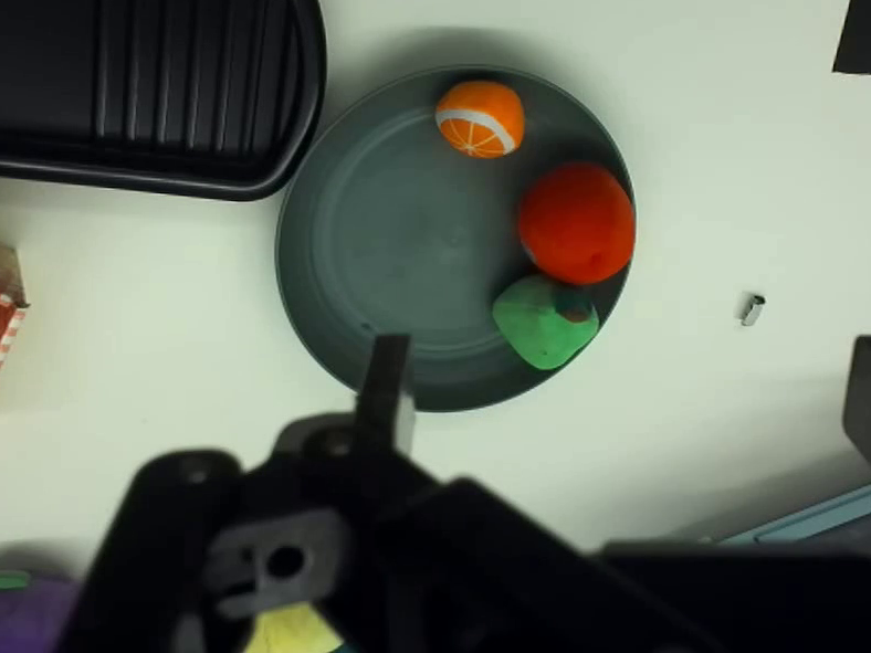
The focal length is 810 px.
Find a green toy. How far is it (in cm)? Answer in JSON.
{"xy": [544, 320], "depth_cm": 53.9}
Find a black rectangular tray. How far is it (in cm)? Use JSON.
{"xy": [81, 34], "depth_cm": 46.8}
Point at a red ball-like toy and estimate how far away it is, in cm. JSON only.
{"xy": [577, 224], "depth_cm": 51.4}
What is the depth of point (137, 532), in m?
0.096
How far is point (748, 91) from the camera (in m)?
0.587
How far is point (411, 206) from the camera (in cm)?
55.4
